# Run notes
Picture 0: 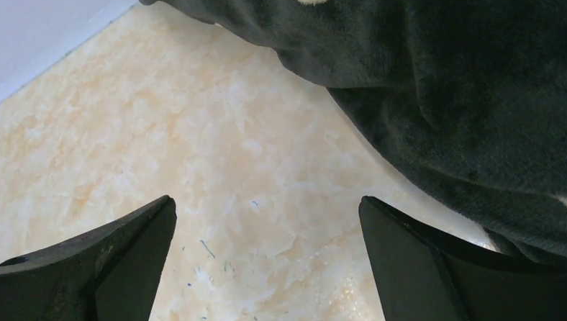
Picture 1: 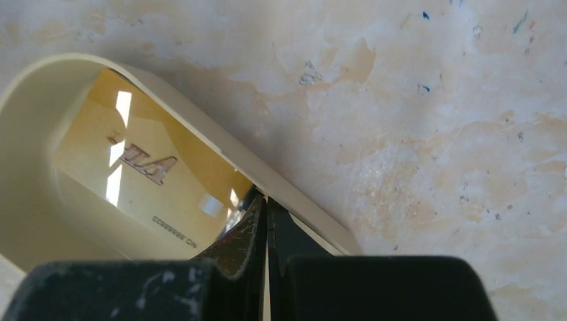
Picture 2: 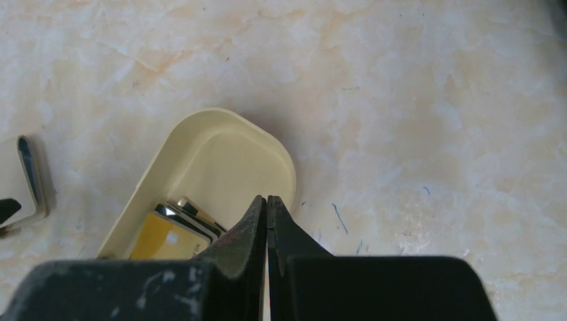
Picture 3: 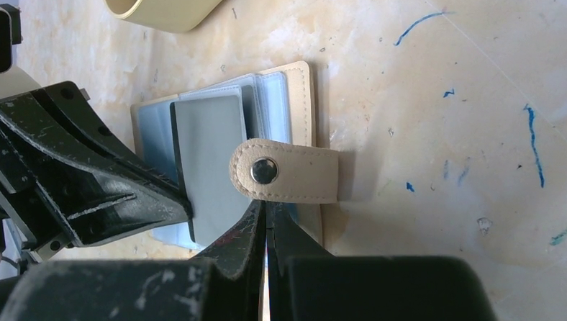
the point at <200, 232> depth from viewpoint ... 18.4 centimetres.
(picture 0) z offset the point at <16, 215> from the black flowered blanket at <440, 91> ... 29.3 centimetres.
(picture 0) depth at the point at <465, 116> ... 13.8 centimetres.
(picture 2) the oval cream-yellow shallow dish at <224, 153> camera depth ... 25.4 centimetres.
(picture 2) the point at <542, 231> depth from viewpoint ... 21.5 centimetres.
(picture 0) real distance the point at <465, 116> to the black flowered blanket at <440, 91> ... 1.6 centimetres.
